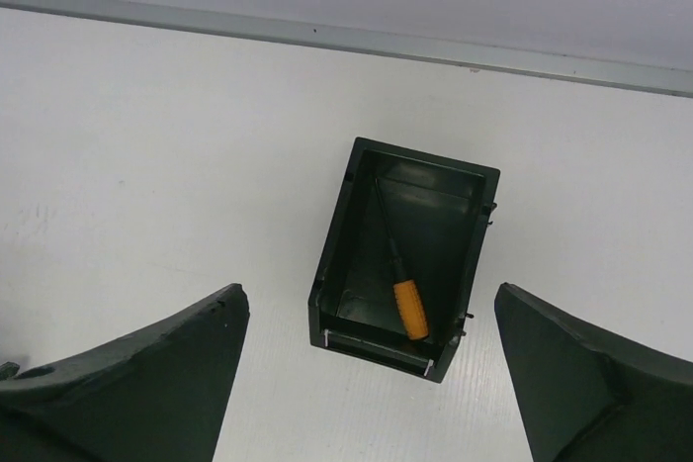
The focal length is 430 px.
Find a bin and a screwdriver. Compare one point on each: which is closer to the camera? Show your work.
Bin: at (335, 248), depth: about 34.1 cm
Screwdriver: at (410, 306), depth: about 37.5 cm
Comparison: 34.1 < 37.5
Closer: bin
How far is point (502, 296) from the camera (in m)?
0.14
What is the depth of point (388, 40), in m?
0.44
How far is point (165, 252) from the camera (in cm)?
43.2
